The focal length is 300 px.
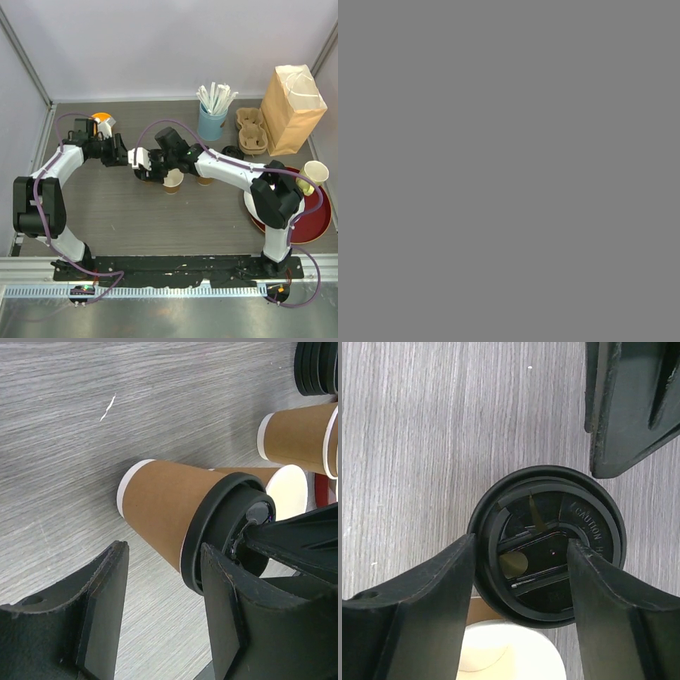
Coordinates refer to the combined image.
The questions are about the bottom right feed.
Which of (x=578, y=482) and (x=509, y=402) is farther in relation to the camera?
(x=509, y=402)

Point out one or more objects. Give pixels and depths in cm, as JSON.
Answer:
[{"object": "black lid", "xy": [544, 544], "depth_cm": 15.0}]

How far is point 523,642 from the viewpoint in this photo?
16.3 centimetres

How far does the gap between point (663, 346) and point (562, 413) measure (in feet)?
0.57

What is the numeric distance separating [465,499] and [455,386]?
0.306 feet

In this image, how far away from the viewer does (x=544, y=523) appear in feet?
0.49

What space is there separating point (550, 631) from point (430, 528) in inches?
5.56

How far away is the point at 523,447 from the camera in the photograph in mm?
258

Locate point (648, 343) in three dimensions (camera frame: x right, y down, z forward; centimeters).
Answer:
(4.6, -5.7, 9.6)

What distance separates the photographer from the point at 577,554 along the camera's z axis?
12.7 centimetres

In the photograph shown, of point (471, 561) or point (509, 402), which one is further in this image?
point (509, 402)

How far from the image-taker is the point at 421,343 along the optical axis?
0.779ft

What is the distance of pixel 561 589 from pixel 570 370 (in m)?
0.21

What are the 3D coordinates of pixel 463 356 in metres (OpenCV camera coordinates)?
(-0.039, -0.128, 0.245)

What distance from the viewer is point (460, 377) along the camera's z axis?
9.65 inches

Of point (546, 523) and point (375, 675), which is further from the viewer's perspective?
point (546, 523)

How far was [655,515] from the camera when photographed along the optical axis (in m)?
0.29

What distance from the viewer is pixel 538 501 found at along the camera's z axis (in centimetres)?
14.7
